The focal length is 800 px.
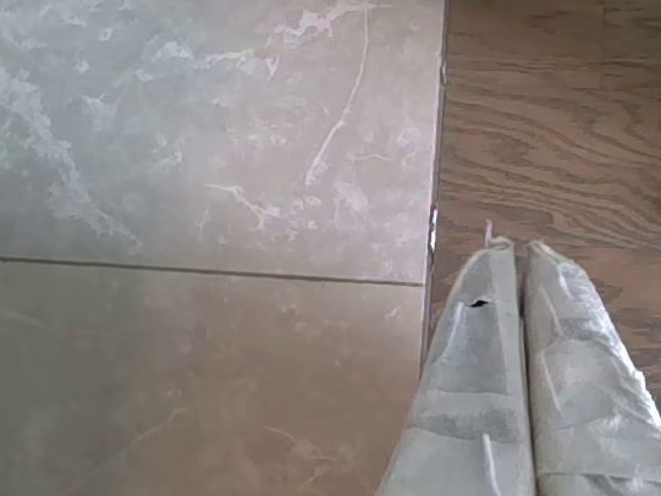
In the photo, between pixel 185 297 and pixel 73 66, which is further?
pixel 73 66

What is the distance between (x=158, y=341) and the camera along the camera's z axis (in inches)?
25.80

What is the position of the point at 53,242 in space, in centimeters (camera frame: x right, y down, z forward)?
(-22.3, -0.3, 68.3)

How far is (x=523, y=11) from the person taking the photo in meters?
0.649

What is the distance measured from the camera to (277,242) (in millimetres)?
652

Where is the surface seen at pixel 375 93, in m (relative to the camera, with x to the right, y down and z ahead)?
(0.041, -0.127, 0.660)

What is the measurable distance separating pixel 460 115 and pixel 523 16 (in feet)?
0.326

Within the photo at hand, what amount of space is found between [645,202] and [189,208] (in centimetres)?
37.2

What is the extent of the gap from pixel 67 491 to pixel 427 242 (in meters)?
0.352

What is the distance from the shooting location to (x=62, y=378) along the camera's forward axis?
66.4cm

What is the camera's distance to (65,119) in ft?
2.295

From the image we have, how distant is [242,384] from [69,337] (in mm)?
148

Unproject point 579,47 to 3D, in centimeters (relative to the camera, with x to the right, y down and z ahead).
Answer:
(20.8, -16.7, 63.6)

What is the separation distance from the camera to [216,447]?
635 millimetres

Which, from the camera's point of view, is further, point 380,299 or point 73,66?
point 73,66

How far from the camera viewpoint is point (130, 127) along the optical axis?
689 millimetres

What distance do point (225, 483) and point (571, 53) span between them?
0.449 meters

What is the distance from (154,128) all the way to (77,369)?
207mm

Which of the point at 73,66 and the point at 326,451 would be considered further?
the point at 73,66

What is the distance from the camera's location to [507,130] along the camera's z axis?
2.088 ft

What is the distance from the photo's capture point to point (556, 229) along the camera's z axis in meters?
0.612
